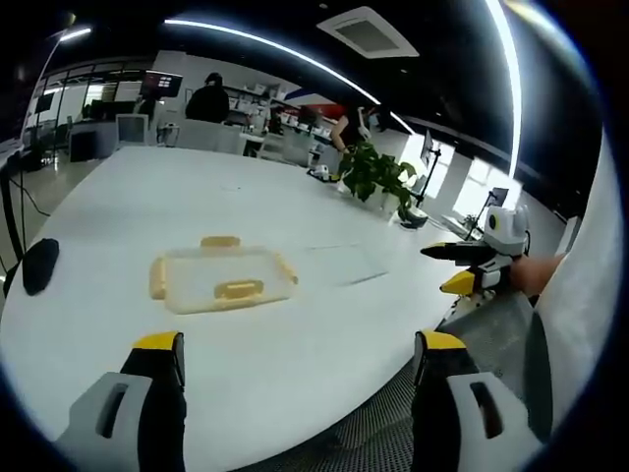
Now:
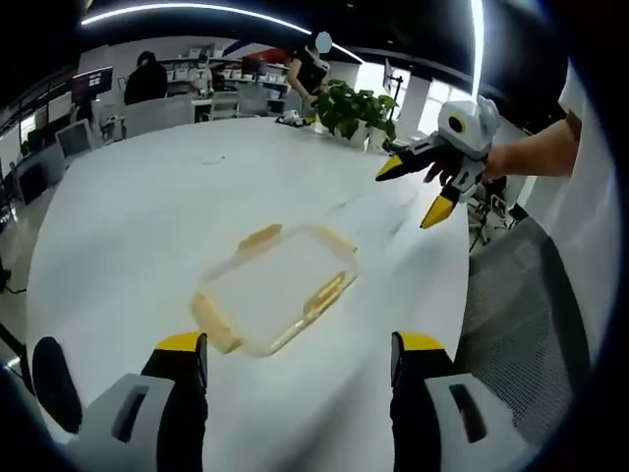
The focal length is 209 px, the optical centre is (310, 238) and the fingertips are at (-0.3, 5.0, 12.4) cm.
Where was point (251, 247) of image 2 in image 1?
[211, 246]
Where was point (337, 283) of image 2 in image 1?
[250, 288]
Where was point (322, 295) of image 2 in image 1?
[232, 288]
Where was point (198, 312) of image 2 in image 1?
[152, 268]
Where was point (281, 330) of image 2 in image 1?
[196, 304]
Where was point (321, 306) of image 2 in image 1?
[234, 301]
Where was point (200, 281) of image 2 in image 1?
[166, 254]
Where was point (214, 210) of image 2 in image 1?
[207, 220]
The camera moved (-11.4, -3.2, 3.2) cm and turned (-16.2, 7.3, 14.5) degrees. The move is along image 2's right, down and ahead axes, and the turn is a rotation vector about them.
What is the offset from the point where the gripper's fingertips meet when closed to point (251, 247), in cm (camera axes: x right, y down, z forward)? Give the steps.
Match in image 1: (211, 246)
Lens distortion: too large to triangulate
Estimated depth ~ 22.4 cm
Right of the camera ~ -6.5 cm
Down from the camera ~ 1.0 cm
Offset = (right, down, depth) - fingertips = (-6.5, 1.0, 22.4) - (-0.3, 5.0, 12.4) = (-6.2, -4.0, 10.0) cm
Between the fingers? no
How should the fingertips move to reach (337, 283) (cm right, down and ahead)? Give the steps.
Match in image 1: (250, 288)
Lens distortion: small
With the camera's turn undone = (250, 288) rotated by (16.2, -7.3, -14.5) degrees = (230, 246)
Parallax in x = 230 - 337 = -107 px
Pixels from centre = 230 - 310 = -80 px
Depth = (focal length * move right - pixels from centre * move ahead) / parallax = (209 * (-11.4) - (-80) * 3.2) / (-107) = (-2382.6 - (-256)) / (-107) = -2126.6 / (-107) = 19.9 cm
Right of the camera = (x - centre x) * depth / focal length = (337 - 310) * 19.9 / 209 = 2.6 cm
Down from the camera = (y - centre y) * depth / focal length = (283 - 238) * 19.9 / 209 = 4.3 cm
Offset = (right, down, depth) - fingertips = (2.6, 4.3, 19.9) - (-0.3, 5.0, 12.4) = (2.9, -0.7, 7.5) cm
Between the fingers? no
